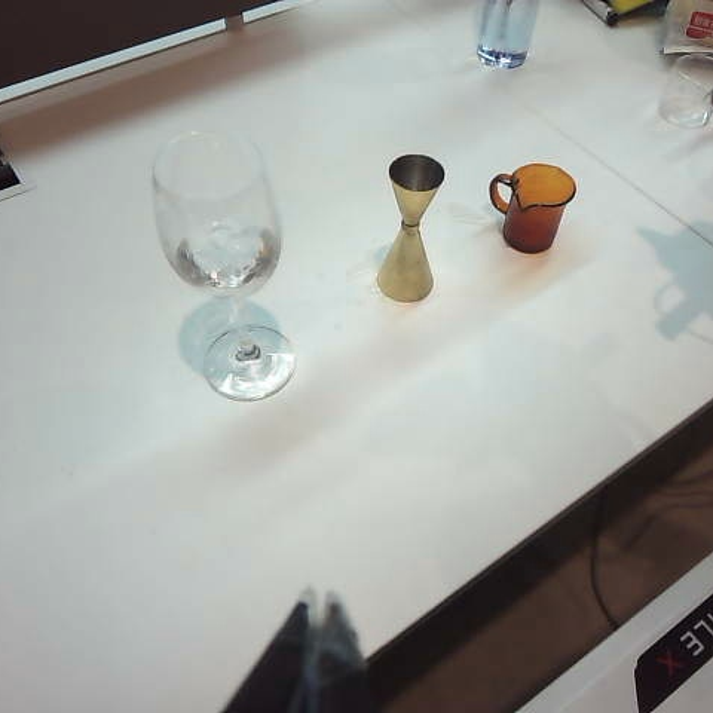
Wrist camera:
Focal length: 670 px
For the cup near <542, 189>, the width is 7 centimeters.
Relative to the camera, the cup near <542, 189> sits at a depth of 62 centimeters.
The gold jigger appears at a camera distance of 59 centimeters.
